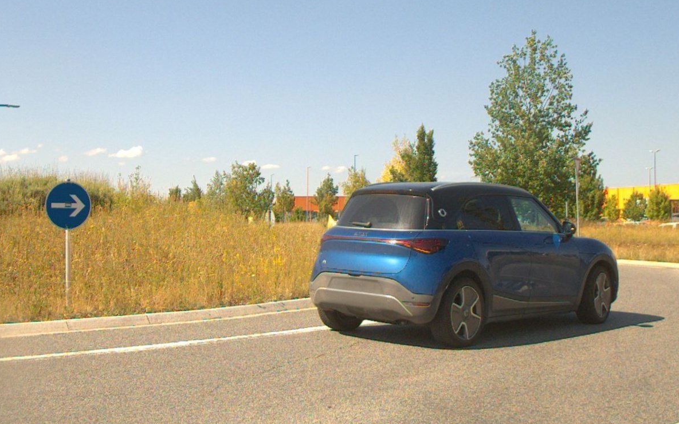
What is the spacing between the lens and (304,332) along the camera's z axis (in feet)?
33.1

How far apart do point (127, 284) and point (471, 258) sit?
498 centimetres

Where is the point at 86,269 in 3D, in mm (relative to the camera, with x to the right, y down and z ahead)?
(-3803, 826, 13687)

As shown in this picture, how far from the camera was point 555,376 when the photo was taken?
7880 millimetres

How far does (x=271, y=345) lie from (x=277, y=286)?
3.88m

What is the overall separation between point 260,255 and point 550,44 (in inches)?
1531

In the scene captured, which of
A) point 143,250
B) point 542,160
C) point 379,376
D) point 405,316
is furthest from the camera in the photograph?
point 542,160

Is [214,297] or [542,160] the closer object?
[214,297]

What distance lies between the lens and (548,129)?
2169 inches

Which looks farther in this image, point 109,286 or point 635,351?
point 109,286

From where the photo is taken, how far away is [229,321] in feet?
36.3

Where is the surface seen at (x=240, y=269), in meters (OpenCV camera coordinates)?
(-1.44, 0.80, 13.34)

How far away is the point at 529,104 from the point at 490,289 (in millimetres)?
44498

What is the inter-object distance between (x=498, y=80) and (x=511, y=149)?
3798mm

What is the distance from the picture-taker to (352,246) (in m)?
9.26

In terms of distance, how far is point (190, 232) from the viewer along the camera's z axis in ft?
54.0

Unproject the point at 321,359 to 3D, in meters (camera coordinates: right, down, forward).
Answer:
(-0.17, 1.30, 8.62)

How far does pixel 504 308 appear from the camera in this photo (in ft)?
32.4

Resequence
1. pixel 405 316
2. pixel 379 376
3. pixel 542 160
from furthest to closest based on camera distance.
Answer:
pixel 542 160 > pixel 405 316 > pixel 379 376

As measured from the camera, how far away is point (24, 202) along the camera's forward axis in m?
17.8

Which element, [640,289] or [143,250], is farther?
[640,289]

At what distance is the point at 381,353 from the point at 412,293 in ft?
2.05

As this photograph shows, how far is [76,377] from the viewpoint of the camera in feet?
24.8
